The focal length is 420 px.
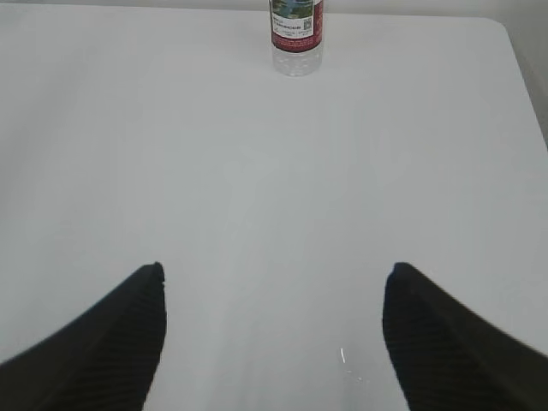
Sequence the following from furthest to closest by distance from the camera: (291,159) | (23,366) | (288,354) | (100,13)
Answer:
1. (100,13)
2. (291,159)
3. (288,354)
4. (23,366)

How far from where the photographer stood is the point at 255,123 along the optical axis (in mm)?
479

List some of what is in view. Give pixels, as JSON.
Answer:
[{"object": "water bottle", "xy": [297, 36]}]

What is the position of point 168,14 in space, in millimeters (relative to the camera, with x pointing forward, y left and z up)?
(633, 161, 262)

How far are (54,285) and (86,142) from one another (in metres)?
0.174

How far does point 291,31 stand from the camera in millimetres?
484

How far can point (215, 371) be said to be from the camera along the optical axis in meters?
0.316

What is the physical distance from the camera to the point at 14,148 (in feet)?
1.546

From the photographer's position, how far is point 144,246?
1.266 ft

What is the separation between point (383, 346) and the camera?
0.321 m

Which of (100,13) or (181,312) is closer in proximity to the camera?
(181,312)

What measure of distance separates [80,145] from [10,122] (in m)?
0.103

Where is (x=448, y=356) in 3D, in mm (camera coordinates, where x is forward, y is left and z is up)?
(84, -34, -33)

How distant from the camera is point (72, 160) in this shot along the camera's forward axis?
0.456 meters

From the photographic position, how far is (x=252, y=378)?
0.311m

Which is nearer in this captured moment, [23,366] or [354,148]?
[23,366]

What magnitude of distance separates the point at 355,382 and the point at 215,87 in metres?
0.368

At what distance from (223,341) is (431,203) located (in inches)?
8.96
